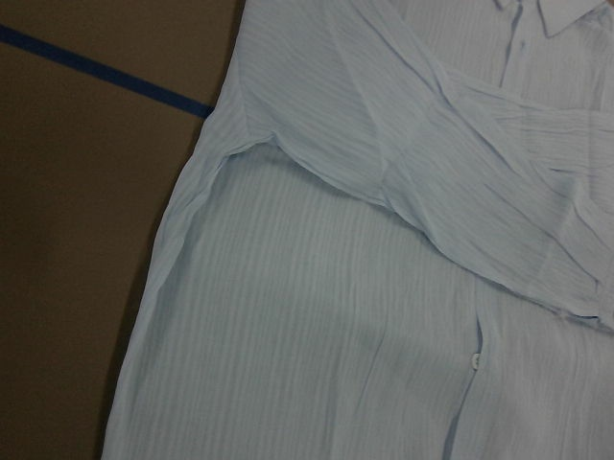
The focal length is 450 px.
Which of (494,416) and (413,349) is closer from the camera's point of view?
(413,349)

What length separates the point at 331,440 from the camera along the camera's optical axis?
30.4cm

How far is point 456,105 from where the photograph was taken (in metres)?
0.383

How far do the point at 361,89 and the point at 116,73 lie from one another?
0.175 meters

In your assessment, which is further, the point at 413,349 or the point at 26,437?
the point at 413,349

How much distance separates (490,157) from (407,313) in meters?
0.163

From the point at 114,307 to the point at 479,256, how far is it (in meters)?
0.282

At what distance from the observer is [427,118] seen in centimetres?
36.8

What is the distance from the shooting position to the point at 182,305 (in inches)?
10.93

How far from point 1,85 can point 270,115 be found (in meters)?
0.161

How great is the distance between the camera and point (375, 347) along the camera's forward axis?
0.324 meters

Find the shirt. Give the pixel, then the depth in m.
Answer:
(336, 317), 0.315 m

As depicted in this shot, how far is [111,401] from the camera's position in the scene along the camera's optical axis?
0.259m

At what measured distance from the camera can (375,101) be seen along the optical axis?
350 millimetres

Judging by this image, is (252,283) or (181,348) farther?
(252,283)

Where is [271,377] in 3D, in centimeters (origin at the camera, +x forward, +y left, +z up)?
(29.5, 2.3, -9.5)

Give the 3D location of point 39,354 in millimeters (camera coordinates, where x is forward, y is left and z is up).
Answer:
(247, 149, -68)

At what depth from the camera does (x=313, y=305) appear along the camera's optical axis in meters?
0.310
